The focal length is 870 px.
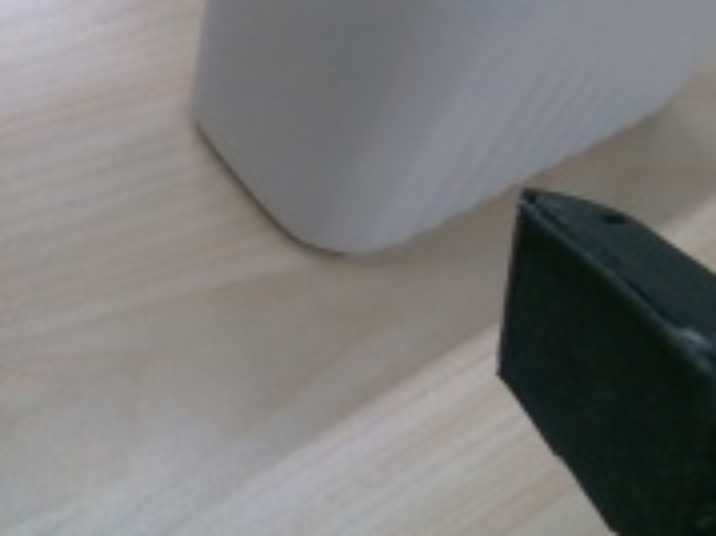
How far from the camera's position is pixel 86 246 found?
0.191 metres

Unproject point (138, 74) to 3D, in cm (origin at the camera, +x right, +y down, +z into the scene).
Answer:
(-5.9, -5.2, 22.6)

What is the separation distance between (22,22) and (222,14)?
7.5cm

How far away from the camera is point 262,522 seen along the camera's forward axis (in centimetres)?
17.1

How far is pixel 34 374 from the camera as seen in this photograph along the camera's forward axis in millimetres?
171

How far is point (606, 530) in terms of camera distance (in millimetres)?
194

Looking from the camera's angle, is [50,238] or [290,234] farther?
[290,234]

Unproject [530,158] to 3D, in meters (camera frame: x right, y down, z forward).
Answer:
(0.041, -0.028, 0.227)

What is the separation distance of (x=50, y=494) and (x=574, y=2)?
13.2 cm

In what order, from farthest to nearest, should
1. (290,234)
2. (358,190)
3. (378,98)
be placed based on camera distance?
(290,234)
(358,190)
(378,98)

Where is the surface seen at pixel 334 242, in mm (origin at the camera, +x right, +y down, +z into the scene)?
(-6, -6, 203)

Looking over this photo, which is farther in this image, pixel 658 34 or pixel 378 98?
pixel 658 34

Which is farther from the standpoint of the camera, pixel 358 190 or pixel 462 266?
pixel 462 266

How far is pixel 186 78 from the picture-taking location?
9.06 inches

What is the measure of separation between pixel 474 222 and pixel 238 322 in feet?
0.232

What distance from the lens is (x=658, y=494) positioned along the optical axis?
0.275ft

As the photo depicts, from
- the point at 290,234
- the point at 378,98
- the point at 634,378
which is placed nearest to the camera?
the point at 634,378

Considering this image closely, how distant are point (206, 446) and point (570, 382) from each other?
0.320ft

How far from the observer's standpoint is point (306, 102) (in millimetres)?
178

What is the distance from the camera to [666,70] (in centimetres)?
24.1

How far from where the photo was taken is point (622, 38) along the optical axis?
19.7cm

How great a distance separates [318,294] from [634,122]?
11.4cm
